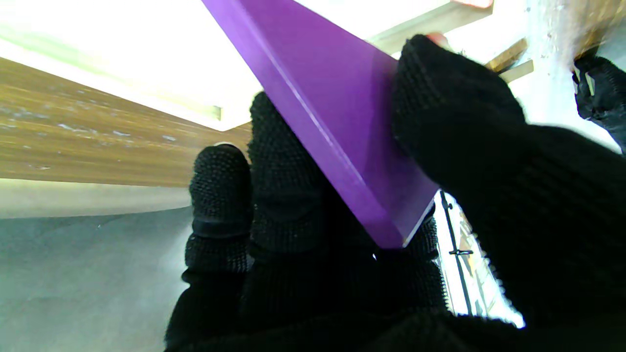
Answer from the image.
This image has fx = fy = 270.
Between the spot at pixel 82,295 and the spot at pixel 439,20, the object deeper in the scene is the spot at pixel 82,295.
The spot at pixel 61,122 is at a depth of 15.0 cm.
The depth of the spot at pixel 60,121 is 14.9 cm.
